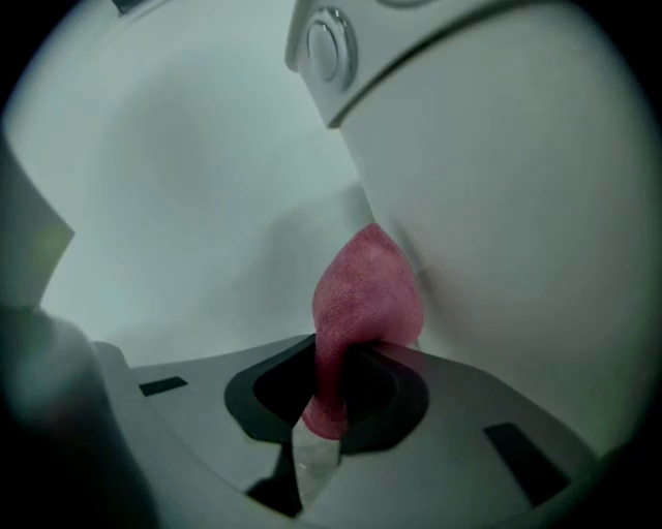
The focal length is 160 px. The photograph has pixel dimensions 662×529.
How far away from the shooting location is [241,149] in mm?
156

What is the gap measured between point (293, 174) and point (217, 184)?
0.332 ft

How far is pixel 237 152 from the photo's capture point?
0.16 m

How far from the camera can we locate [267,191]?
0.628ft

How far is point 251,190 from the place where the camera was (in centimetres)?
18.4

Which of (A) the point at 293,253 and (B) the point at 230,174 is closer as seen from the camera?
(B) the point at 230,174

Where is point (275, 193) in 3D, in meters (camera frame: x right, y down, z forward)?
(-0.077, -0.092, 0.197)

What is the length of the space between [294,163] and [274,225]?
9.0 centimetres

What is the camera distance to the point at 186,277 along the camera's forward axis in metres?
0.19

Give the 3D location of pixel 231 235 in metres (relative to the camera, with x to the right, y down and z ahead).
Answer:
(-0.142, -0.037, 0.197)

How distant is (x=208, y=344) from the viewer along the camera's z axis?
0.25 meters

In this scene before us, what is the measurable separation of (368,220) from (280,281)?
0.601 ft

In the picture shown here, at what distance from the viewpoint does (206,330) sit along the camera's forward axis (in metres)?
0.24

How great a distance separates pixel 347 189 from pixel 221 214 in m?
0.18

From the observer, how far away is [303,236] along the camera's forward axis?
236 mm

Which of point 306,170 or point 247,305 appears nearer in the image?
point 306,170

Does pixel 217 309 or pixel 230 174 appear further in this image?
pixel 217 309

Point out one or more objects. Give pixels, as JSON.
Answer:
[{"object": "pink cloth", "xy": [365, 289]}, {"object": "toilet", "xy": [517, 206]}]
